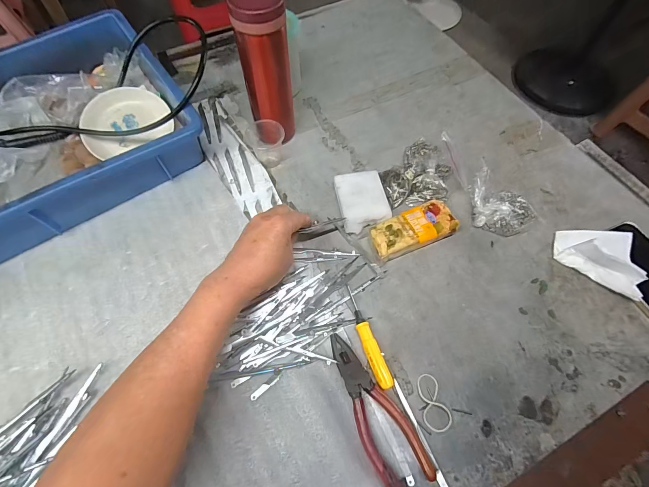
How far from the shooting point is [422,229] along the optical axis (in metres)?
0.387

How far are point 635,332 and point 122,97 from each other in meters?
0.699

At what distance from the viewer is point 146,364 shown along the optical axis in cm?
23.3

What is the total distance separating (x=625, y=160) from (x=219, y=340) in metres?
1.631

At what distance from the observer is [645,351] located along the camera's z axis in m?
0.346

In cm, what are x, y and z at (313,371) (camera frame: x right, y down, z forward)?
(-1.1, 13.3, 33.8)

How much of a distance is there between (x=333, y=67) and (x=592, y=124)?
129.5cm

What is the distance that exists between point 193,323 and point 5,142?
376mm

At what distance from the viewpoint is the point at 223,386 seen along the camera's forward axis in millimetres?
333

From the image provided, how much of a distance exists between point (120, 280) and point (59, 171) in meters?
0.172

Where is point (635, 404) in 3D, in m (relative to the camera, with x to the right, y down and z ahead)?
(0.306, 0.158, 0.319)

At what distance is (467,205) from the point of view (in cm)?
43.3

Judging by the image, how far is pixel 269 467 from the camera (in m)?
0.301

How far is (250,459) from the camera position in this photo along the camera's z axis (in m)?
0.303

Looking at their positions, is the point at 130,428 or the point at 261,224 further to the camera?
the point at 261,224

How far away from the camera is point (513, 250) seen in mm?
407

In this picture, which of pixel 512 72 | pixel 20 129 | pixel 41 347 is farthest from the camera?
pixel 512 72

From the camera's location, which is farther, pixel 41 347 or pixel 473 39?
pixel 473 39

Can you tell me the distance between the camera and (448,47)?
0.582m

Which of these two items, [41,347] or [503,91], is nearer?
[41,347]

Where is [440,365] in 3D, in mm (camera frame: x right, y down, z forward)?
(124, 130, 346)

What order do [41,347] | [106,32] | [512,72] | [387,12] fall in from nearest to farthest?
[41,347] → [106,32] → [387,12] → [512,72]

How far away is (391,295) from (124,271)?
321 mm
